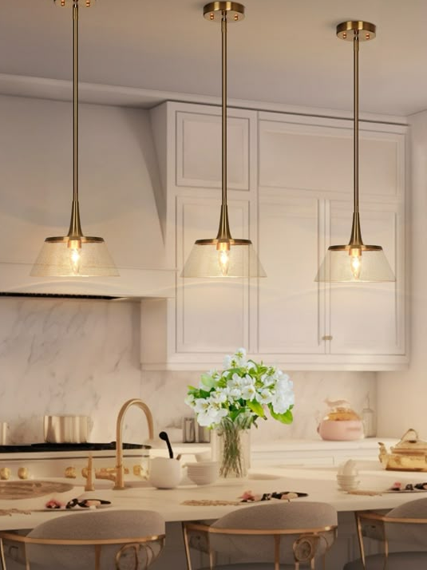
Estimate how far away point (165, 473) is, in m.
3.734
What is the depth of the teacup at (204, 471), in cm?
383.6
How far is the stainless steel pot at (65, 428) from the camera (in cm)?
571.9
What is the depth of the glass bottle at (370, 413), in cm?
677.7
